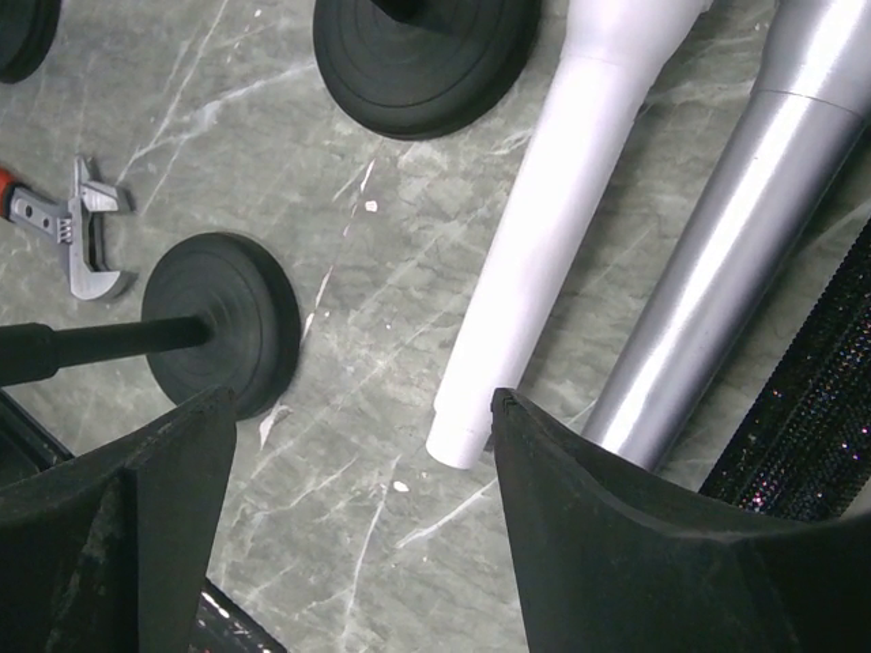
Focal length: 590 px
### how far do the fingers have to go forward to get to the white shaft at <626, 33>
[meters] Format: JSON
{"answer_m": 0.126}

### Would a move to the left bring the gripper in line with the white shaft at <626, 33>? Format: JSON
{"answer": false}

